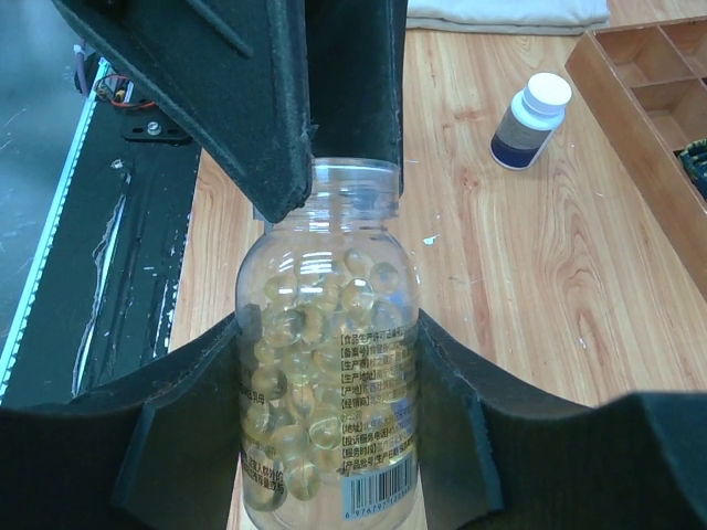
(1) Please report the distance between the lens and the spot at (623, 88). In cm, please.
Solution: 43.8 cm
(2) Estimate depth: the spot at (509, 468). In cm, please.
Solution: 5.6 cm
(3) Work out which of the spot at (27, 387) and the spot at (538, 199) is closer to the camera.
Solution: The spot at (27, 387)
